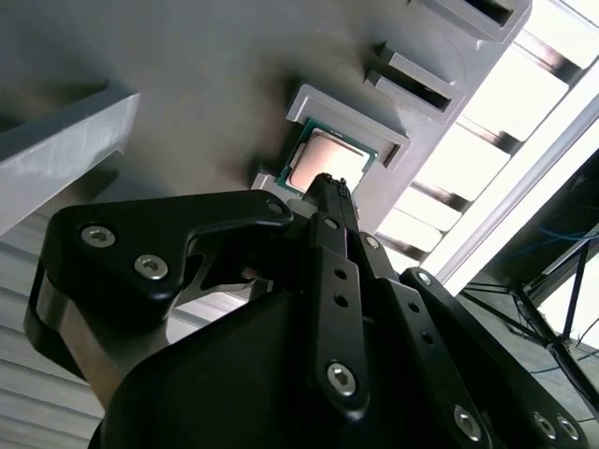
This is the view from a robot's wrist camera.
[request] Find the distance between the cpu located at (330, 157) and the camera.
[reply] roughly 17.6 centimetres
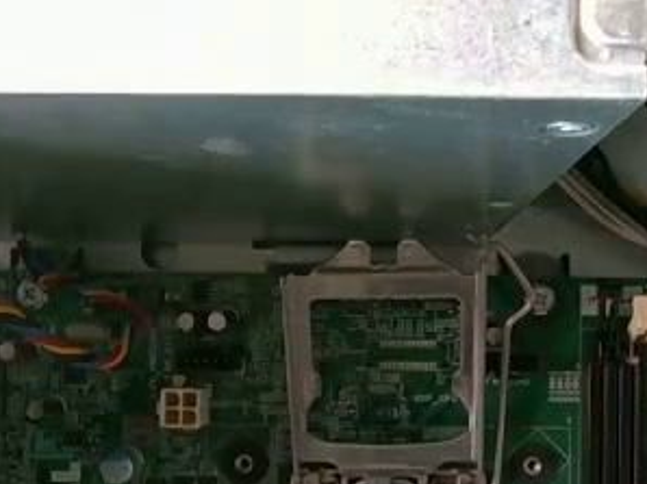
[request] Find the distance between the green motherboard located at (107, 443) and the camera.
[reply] roughly 22.6 centimetres
